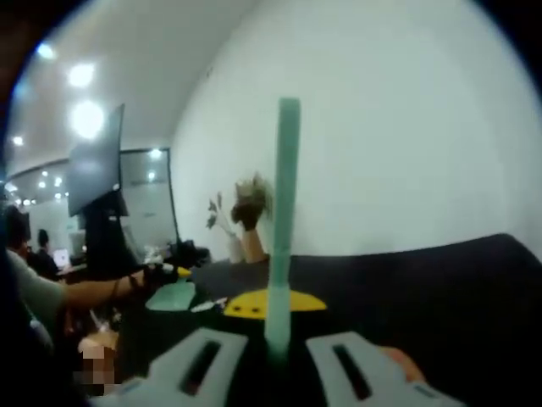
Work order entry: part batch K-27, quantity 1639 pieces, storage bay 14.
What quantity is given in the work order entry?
The quantity given is 1639 pieces.
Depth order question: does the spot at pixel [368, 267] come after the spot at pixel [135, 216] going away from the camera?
no
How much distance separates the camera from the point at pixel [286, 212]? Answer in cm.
7.5
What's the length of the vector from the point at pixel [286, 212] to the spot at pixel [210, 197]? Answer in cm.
132.8
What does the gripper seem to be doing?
It seems to be holding or handling a long pale green strip over a black table.
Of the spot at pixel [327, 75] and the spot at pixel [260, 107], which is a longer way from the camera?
spot at pixel [260, 107]
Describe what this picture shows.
A wide-angle view from a gripper shows a pale green strip standing upright between its jaws, with a yellow rounded object on a black table, a plain white wall behind, and people and a screen off to the left.
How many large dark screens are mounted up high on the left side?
There is one large dark screen on the left.
